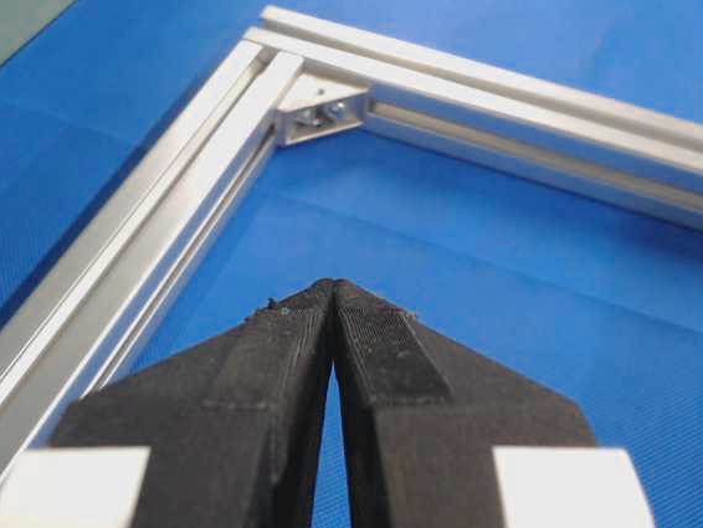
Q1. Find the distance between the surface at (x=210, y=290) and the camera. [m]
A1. 0.294 m.

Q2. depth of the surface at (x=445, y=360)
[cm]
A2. 9.2 cm.

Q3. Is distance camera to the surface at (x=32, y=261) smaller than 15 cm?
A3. Nope.

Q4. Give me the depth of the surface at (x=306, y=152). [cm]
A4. 35.3 cm.

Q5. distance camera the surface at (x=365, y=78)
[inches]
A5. 13.9 in.

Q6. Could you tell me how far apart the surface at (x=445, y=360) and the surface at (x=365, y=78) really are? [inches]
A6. 10.9 in.

